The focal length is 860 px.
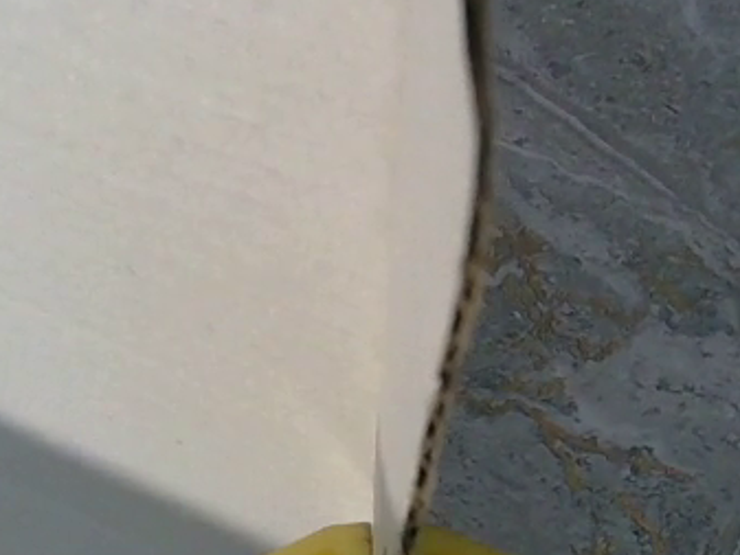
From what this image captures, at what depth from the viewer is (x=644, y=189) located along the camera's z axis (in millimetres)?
196

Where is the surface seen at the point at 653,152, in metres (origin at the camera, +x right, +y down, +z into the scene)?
(0.067, -0.029, 0.200)

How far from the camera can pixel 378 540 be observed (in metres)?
0.086

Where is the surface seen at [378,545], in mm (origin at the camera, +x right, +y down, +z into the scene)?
(1, 27, 87)

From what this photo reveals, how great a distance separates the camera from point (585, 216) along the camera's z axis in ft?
0.638

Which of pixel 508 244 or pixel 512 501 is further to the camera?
pixel 508 244

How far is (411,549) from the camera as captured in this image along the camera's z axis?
0.277 ft

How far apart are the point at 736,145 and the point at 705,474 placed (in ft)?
0.257

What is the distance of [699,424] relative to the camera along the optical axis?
0.174 meters

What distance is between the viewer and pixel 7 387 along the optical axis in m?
0.131

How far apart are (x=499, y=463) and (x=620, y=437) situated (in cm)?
2.5

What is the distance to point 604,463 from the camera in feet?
0.564

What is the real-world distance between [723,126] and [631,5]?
4.1 cm

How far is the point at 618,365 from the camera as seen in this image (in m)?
0.180

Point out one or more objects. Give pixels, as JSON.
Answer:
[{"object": "paper box", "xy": [36, 49]}]

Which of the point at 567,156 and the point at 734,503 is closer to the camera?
the point at 734,503

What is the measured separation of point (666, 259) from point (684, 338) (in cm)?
1.8
